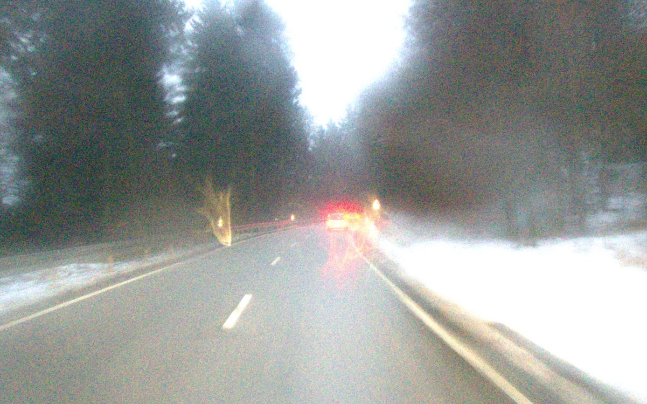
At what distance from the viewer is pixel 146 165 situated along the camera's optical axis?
4018 centimetres

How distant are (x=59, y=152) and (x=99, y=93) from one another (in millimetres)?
3257

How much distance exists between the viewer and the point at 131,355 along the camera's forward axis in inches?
316

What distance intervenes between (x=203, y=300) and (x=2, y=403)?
7329 millimetres

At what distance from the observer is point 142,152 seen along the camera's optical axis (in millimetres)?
39023

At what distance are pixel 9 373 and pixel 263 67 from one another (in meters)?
58.2

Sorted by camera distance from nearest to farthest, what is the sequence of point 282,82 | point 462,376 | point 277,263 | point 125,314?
point 462,376, point 125,314, point 277,263, point 282,82

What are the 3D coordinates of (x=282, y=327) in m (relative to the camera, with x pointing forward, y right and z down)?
(10.01, -0.54, 1.60)

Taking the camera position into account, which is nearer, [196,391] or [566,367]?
[196,391]

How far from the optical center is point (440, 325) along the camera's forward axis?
10558mm

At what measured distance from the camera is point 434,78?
1356 inches

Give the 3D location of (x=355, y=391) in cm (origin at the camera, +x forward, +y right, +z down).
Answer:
(654, 28, 157)

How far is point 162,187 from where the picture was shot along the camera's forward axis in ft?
142

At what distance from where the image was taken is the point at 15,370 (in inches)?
290

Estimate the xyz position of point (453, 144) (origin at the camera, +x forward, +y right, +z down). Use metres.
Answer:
(33.61, 5.78, -2.43)

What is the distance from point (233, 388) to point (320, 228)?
178 feet

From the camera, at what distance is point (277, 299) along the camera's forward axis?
13441 mm

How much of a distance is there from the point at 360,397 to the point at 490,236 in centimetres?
1903

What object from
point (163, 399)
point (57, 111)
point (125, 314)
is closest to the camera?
point (163, 399)

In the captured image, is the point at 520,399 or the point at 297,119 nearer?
the point at 520,399

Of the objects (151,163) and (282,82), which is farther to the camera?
(282,82)

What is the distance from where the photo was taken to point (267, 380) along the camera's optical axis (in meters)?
6.98

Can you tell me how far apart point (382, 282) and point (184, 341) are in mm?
8732
